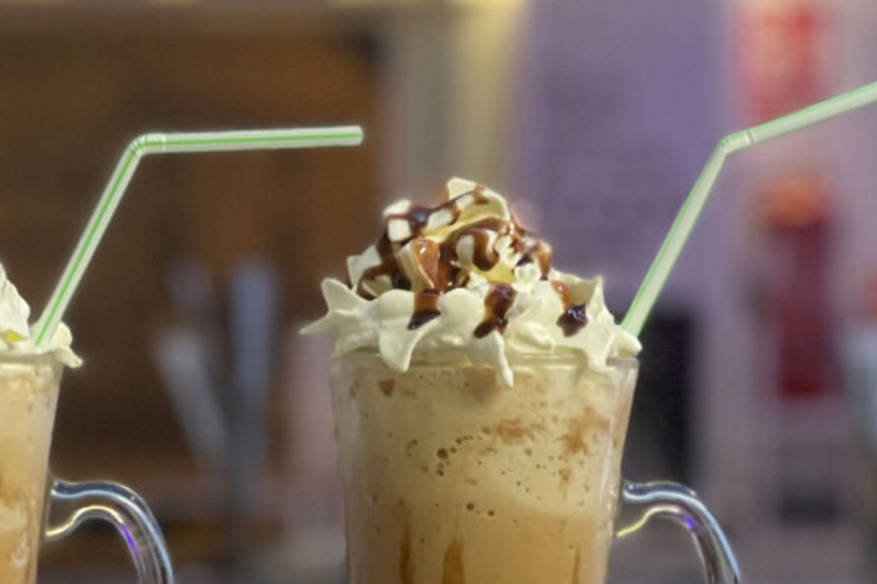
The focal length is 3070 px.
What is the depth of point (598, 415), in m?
0.79
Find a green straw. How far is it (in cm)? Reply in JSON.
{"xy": [172, 144], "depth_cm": 77.9}
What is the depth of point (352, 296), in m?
0.78
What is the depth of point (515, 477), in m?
0.79
